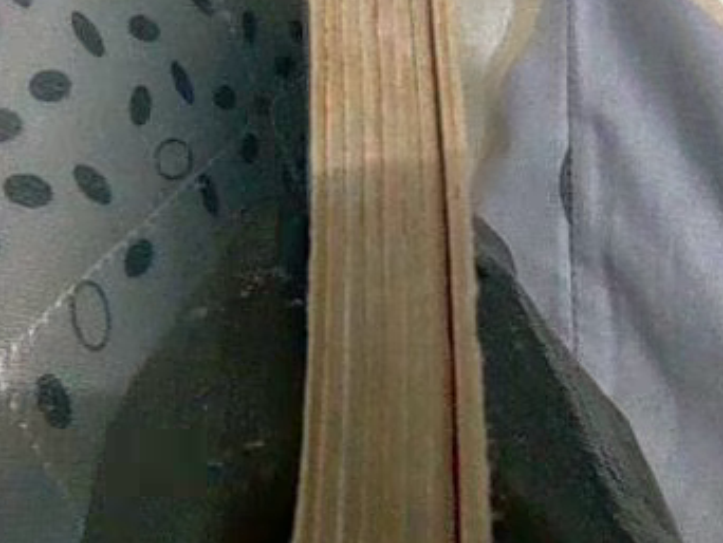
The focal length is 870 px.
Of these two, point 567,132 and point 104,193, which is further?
point 567,132

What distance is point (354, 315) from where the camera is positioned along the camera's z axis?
68mm

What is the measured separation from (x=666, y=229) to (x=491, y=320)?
0.426ft

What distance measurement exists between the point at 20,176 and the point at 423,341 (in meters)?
0.05

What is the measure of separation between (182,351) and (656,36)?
0.16 meters

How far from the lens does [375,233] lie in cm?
7.1

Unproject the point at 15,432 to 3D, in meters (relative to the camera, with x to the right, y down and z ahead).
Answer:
(-0.036, 0.017, 0.089)

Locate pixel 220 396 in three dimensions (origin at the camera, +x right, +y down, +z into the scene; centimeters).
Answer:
(-1.0, 0.9, 6.4)

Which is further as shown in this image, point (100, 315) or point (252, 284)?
point (100, 315)

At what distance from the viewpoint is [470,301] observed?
68 millimetres

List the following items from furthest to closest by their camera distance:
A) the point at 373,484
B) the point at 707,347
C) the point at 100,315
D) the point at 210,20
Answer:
1. the point at 707,347
2. the point at 210,20
3. the point at 100,315
4. the point at 373,484

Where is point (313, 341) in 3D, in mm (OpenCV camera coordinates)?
(-4, 5, 67)

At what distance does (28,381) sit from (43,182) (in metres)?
0.02

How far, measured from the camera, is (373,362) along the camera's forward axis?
0.218 ft

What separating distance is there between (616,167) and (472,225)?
0.433ft

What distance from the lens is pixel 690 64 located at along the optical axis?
18.9cm

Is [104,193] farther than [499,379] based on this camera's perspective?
Yes

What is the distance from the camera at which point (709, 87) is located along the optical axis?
0.611 feet

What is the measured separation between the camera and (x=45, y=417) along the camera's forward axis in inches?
3.62

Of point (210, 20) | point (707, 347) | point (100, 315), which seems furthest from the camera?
point (707, 347)

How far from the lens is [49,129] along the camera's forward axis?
0.323 ft

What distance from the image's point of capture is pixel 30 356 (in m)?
0.09
